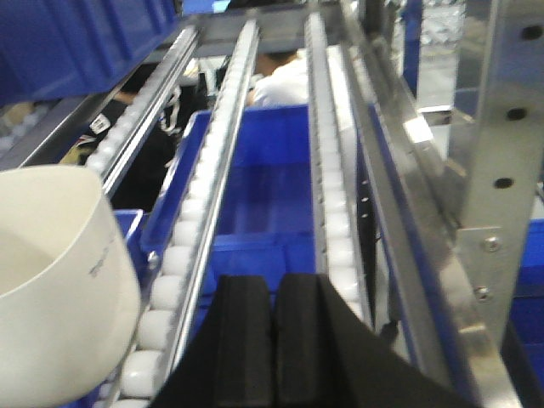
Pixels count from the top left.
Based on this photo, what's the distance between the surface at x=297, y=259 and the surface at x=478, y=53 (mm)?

506

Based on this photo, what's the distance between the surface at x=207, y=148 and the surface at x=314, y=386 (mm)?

466

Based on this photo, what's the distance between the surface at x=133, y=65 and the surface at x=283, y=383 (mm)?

722

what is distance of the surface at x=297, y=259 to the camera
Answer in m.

0.719

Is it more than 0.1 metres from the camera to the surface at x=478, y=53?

Yep

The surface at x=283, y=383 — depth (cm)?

7.7

